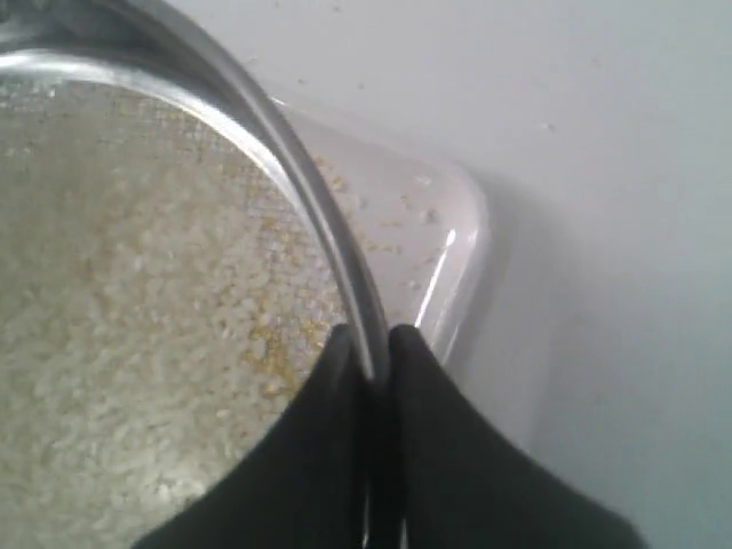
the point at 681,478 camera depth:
0.181 m
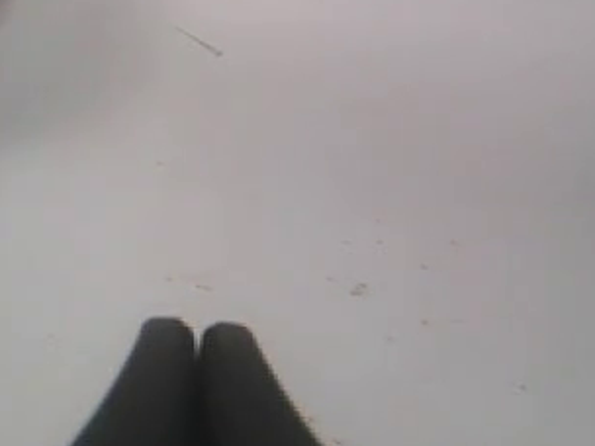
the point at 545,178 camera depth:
0.414 m
